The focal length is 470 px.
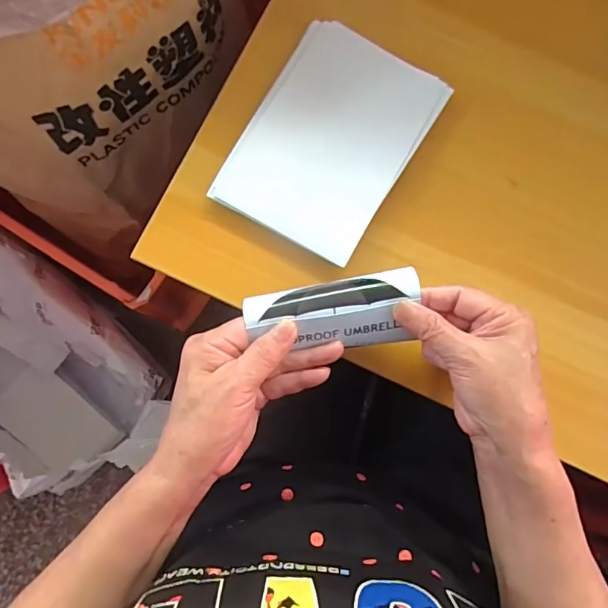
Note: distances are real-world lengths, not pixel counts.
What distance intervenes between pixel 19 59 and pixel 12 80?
2.7 centimetres

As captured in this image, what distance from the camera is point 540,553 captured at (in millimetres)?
297

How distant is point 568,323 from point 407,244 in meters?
0.154

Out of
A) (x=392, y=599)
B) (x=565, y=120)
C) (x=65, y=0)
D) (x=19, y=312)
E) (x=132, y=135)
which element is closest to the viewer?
(x=392, y=599)

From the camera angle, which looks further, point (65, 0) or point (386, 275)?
point (65, 0)

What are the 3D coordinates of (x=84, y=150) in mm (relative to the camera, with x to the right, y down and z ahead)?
(-234, -164, 507)

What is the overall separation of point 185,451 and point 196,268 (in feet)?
0.504

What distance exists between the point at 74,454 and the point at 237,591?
0.683m

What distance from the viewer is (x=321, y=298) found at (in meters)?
0.318

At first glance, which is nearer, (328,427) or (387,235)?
(387,235)

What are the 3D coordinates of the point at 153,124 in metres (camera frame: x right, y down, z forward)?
(-0.170, -0.202, 0.536)

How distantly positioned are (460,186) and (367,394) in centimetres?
20.7

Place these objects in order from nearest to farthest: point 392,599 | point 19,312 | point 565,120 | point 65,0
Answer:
1. point 392,599
2. point 65,0
3. point 565,120
4. point 19,312

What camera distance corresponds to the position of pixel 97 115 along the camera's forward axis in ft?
1.546

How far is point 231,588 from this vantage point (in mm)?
237

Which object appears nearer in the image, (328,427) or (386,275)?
(386,275)

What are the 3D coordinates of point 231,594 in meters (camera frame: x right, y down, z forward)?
(-0.036, 0.143, 0.232)

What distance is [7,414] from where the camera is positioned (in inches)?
33.32

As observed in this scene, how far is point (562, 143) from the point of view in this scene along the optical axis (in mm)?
404

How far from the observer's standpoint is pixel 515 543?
0.307m

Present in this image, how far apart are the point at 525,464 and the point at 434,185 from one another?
0.226 m

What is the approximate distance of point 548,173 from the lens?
1.332ft

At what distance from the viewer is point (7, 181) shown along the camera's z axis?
21.40 inches
